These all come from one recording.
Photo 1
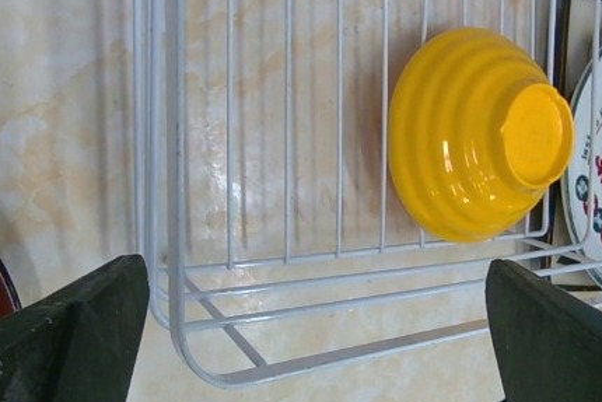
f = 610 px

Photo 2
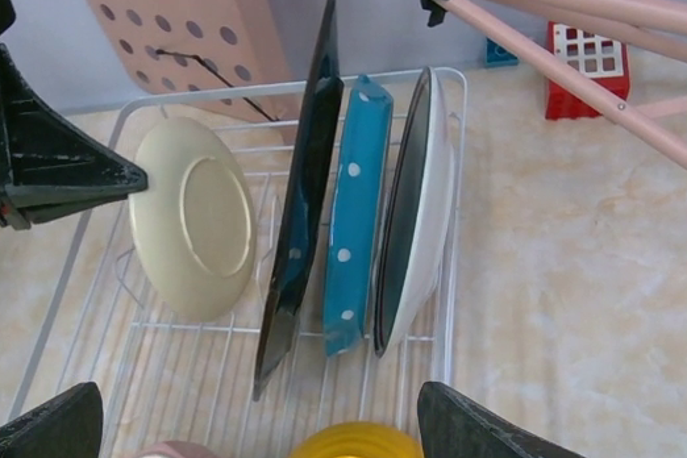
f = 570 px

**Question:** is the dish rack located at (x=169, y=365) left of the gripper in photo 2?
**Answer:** yes

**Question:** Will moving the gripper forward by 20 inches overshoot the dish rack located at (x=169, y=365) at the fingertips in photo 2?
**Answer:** yes

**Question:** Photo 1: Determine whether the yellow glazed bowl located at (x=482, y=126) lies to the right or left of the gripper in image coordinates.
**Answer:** right

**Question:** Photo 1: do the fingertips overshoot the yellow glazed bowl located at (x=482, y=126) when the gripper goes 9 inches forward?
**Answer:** yes

